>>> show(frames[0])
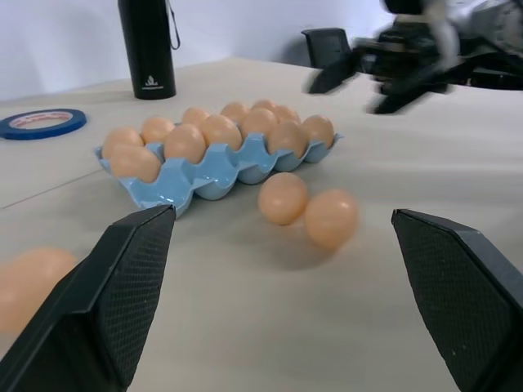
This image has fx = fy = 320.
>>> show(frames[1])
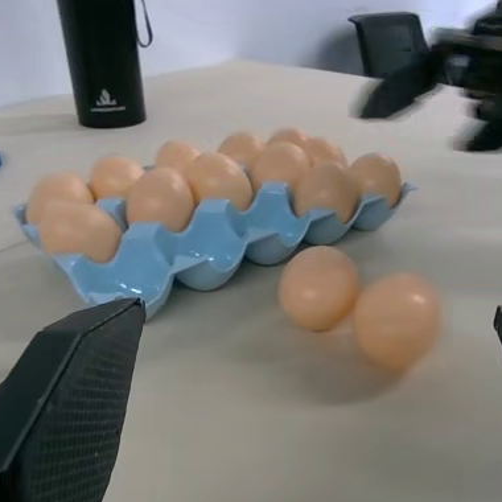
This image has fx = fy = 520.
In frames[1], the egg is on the left.
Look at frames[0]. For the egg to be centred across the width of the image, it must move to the right.
